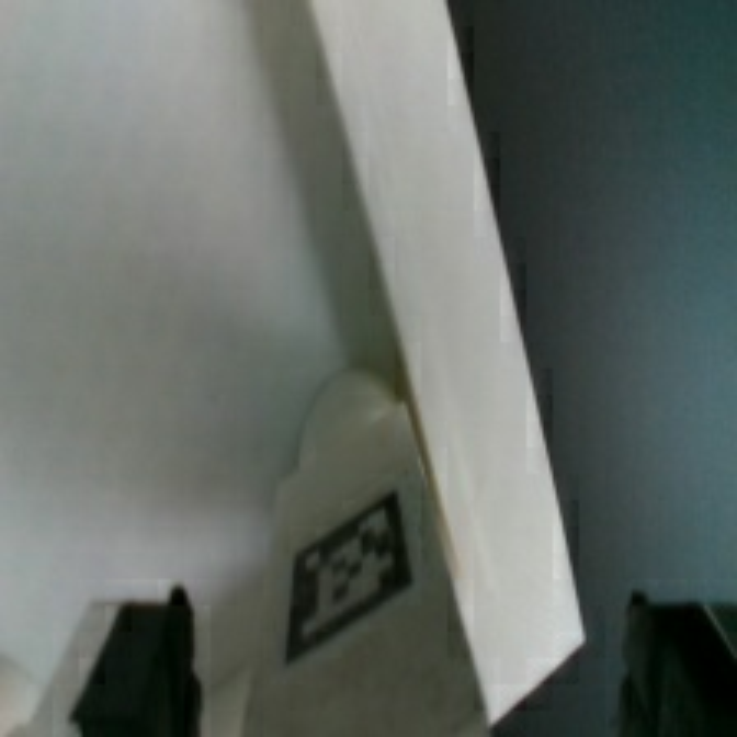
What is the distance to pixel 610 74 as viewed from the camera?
151 millimetres

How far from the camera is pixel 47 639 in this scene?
0.151 m

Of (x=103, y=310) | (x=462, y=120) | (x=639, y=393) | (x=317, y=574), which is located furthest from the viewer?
(x=639, y=393)

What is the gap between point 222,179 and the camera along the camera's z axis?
0.464ft

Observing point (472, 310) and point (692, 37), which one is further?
point (692, 37)

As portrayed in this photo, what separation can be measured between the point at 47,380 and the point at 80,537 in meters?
0.027

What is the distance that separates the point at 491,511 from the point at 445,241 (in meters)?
0.040

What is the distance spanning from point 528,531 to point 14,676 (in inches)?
5.81

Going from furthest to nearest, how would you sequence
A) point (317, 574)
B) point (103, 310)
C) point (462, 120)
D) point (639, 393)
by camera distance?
point (639, 393)
point (103, 310)
point (462, 120)
point (317, 574)

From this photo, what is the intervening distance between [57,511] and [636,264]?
17.4 centimetres

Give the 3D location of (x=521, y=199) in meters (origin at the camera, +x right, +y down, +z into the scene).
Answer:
(0.043, -0.027, 0.152)

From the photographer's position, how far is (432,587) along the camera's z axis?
0.082 meters

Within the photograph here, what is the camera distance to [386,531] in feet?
0.311

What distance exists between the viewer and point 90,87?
13.6 centimetres

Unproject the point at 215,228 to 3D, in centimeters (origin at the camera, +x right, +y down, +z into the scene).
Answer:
(-4.3, -2.1, 14.3)

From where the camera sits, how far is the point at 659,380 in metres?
0.163

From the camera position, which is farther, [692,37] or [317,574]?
[692,37]

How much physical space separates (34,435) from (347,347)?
8.7cm

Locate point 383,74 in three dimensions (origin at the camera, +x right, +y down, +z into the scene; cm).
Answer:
(0.2, -3.7, 11.7)

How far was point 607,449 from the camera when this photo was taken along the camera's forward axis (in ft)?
0.538

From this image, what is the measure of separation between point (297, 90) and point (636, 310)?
0.108 m

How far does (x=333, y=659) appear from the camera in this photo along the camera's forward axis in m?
0.081
